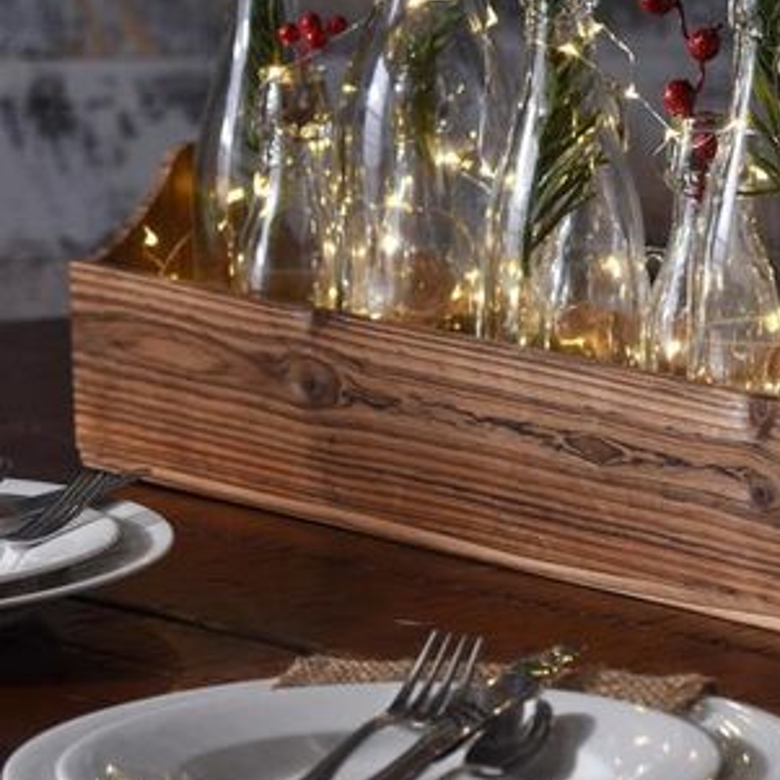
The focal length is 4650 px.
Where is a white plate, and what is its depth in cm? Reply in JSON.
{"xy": [301, 724], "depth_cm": 164.6}
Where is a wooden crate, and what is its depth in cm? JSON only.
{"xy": [757, 485], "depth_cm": 186.7}
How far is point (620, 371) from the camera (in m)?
1.92
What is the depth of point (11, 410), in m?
2.29
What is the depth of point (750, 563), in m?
1.87
